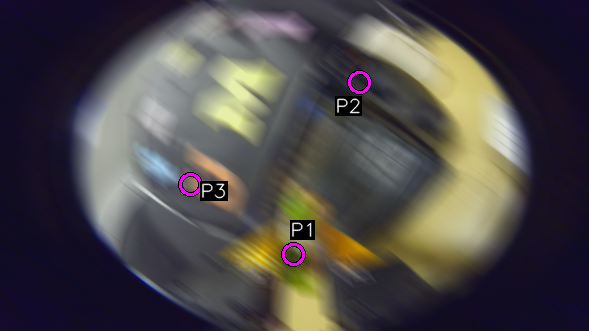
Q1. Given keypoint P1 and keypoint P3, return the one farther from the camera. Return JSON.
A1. {"result": "keypoint P3"}

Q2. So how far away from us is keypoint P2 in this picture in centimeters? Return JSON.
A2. {"result_cm": 10}

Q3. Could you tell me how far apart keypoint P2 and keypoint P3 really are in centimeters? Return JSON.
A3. {"result_cm": 92}

